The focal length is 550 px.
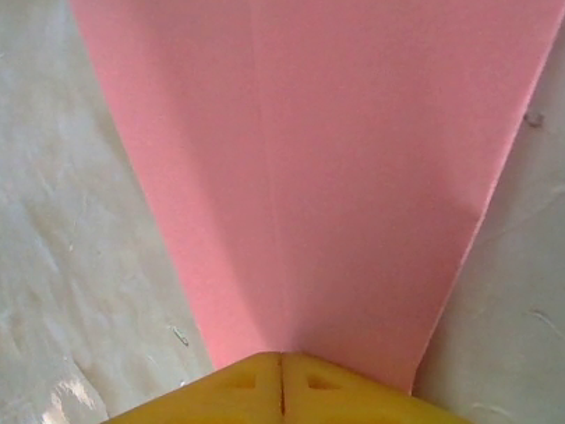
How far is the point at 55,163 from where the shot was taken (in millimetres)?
150

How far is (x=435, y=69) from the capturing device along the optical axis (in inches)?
2.58

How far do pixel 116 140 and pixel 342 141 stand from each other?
65 millimetres

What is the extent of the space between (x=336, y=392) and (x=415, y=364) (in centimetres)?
1.2

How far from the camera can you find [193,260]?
0.11 meters

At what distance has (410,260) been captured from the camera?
75 mm

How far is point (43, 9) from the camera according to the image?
0.446 ft

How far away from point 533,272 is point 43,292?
0.502 ft

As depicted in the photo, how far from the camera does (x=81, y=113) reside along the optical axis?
5.23 inches

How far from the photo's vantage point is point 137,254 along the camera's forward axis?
0.13m

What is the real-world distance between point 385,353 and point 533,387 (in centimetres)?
2.1

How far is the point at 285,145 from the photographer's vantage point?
8.6 centimetres

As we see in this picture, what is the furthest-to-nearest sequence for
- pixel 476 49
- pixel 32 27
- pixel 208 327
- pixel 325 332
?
1. pixel 32 27
2. pixel 208 327
3. pixel 325 332
4. pixel 476 49

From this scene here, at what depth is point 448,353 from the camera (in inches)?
2.91

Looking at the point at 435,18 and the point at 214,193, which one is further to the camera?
the point at 214,193

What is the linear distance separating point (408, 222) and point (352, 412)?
1.01 inches

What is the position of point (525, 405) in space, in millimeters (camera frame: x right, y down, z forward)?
(29, 23, 68)

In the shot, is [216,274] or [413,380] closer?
[413,380]

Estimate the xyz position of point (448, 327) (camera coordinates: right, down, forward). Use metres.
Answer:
(0.022, 0.015, 0.073)

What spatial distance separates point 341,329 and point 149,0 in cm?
7.1

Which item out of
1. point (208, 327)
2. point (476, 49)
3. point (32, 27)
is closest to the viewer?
point (476, 49)

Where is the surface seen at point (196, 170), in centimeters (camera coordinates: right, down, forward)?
(-1.6, -0.8, 10.4)

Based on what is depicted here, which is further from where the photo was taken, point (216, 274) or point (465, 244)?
point (216, 274)
